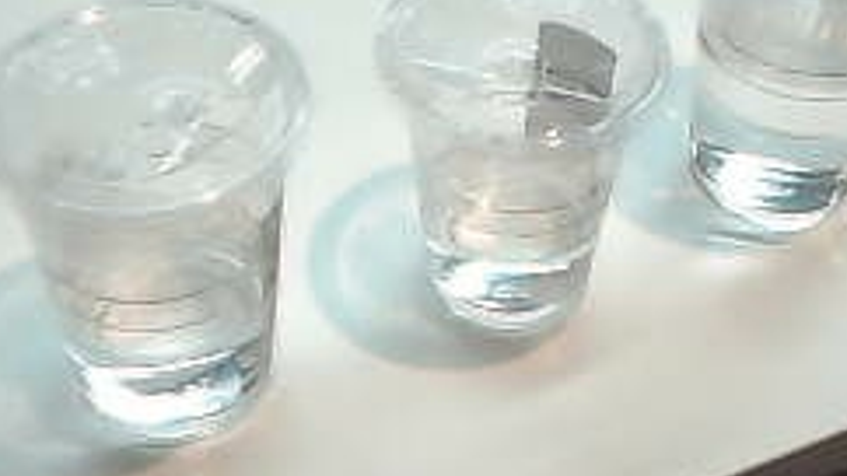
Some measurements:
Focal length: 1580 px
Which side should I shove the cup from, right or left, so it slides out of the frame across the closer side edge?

right

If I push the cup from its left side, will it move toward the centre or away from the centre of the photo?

toward the centre

